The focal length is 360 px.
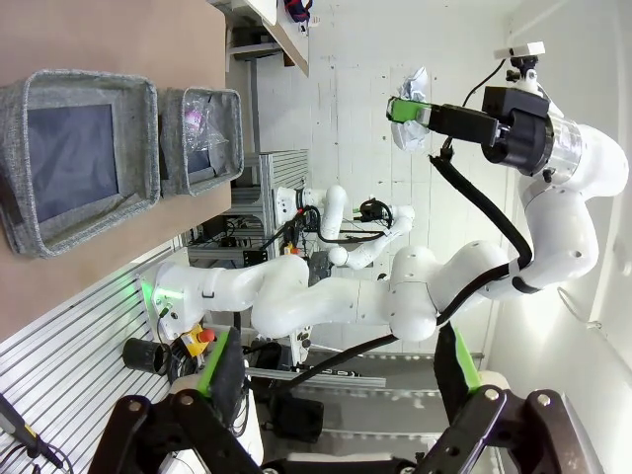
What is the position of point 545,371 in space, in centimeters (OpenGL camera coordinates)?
(177.1, -101.3, -229.2)

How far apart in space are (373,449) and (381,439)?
0.14 metres

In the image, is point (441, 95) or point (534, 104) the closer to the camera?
point (534, 104)

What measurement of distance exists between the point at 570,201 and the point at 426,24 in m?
3.38

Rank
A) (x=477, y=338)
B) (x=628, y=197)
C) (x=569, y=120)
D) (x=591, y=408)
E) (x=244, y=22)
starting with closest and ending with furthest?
1. (x=569, y=120)
2. (x=628, y=197)
3. (x=591, y=408)
4. (x=244, y=22)
5. (x=477, y=338)

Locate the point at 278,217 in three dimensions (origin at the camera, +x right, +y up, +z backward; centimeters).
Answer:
(-23.1, 14.1, -204.7)

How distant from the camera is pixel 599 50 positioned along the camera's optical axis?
1418 millimetres

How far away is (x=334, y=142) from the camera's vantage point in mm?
3496

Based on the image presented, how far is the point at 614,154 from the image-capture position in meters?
0.33

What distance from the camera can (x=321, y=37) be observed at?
3196 millimetres

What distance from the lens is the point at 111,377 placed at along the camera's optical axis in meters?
0.70

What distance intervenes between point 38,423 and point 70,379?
13.0 centimetres

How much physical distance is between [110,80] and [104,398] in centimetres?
67.3

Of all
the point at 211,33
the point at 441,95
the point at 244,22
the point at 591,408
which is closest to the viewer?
the point at 211,33

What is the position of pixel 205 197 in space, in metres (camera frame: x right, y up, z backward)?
(-0.292, 0.117, -0.889)

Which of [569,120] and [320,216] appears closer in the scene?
[569,120]

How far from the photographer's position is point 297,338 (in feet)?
7.41

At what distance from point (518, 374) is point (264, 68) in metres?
3.91

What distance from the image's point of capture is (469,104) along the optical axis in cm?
311.7

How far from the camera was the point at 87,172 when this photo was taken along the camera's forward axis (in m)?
0.47

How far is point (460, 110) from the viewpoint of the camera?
309 millimetres

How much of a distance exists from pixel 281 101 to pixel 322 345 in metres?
2.77
